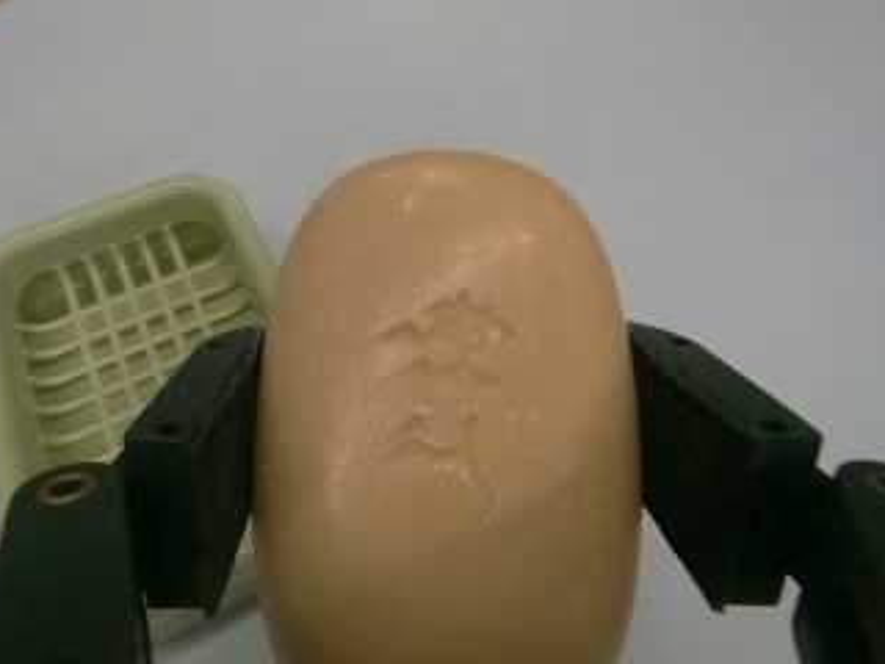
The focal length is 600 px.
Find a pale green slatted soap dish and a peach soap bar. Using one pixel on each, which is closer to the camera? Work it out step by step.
Pale green slatted soap dish: pixel (103, 289), depth ≈ 18.7 cm
Peach soap bar: pixel (446, 474), depth ≈ 6.8 cm
Comparison: 6.8 < 18.7
Answer: peach soap bar
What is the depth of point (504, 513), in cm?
6.8
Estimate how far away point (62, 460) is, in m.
0.159
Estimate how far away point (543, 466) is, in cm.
7.0
